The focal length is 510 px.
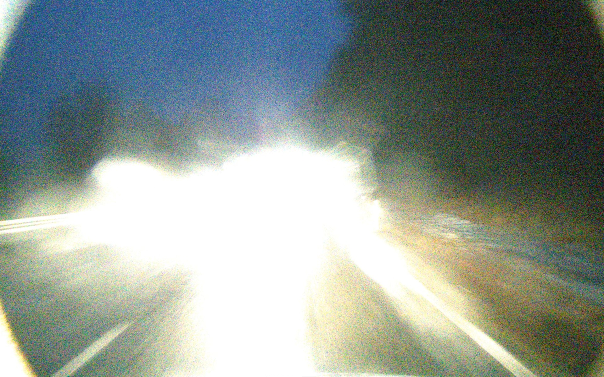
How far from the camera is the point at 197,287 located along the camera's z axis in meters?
7.79

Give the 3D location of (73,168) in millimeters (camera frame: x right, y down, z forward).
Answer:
(-25607, -1809, 55787)

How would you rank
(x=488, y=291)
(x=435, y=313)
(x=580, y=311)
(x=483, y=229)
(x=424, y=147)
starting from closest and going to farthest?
(x=580, y=311)
(x=435, y=313)
(x=488, y=291)
(x=483, y=229)
(x=424, y=147)

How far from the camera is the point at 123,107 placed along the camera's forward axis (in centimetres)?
6095

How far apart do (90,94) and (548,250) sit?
183 feet

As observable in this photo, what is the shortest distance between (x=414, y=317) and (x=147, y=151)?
239ft

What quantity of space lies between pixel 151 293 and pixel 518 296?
5068 millimetres

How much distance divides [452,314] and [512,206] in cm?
1179

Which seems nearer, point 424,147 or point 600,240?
point 600,240

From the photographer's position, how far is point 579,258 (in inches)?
363

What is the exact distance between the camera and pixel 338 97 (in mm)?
43807

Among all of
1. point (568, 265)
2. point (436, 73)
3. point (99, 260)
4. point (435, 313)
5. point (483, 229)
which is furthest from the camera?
point (436, 73)

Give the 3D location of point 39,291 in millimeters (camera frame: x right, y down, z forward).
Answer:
(-3853, 1456, 7327)

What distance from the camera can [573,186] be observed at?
15.3 metres

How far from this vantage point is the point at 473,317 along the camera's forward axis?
5.74 m

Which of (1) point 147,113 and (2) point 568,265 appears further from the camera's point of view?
(1) point 147,113

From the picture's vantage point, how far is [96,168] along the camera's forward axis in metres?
56.4

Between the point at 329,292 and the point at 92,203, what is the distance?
188ft

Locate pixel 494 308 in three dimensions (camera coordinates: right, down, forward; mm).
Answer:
(2233, 1399, 6061)

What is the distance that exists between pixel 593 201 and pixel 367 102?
23.1 m

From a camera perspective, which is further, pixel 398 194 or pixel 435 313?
pixel 398 194

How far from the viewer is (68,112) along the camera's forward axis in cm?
5564

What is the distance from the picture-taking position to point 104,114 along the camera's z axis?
182 ft
